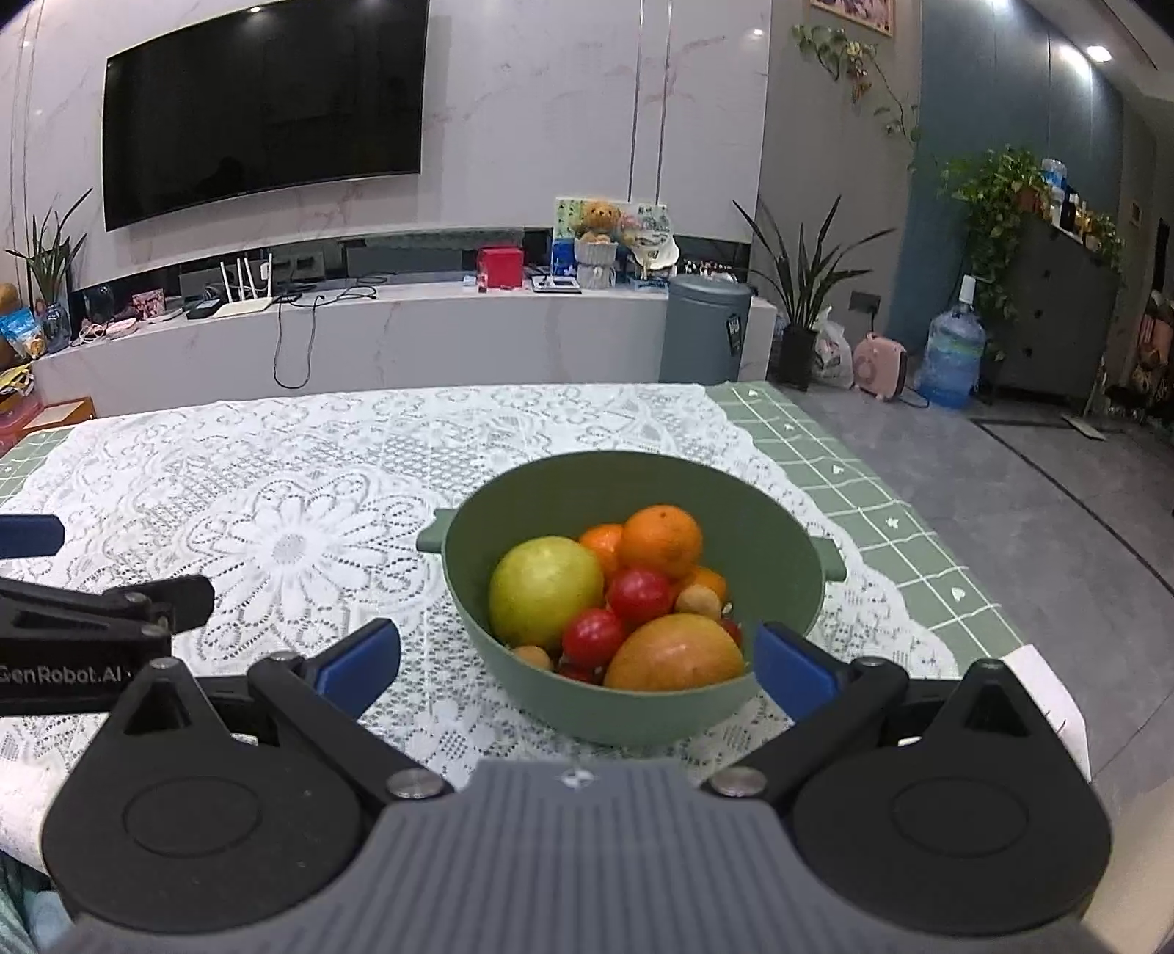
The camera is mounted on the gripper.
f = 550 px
Is the green bowl located at [776, 571] a place that the grey bin located at [706, 316] reaches by moving closer to the camera or farther from the camera? Answer: closer
From what you can see on screen, is the grey bin located at [706, 316] up or down from the green bowl located at [776, 571]? Answer: up
To bring the red fruit located at [593, 637] to the green bowl located at [776, 571], is the motion to the right or to the left in the image? Answer: right
To reach the yellow-green fruit located at [548, 577], does the green bowl located at [776, 571] need to go left or right, judging by the image? Answer: left
Moving the yellow-green fruit located at [548, 577] toward the grey bin located at [706, 316]: up or down, as seen in the picture? Answer: up
How far should the red fruit located at [593, 637] move left/right, up/down and forward/back, in the camera's frame, to reach where the grey bin located at [706, 316] is? Give it in cm. Answer: 35.7 to the right, 57.8 up and 121.7 forward
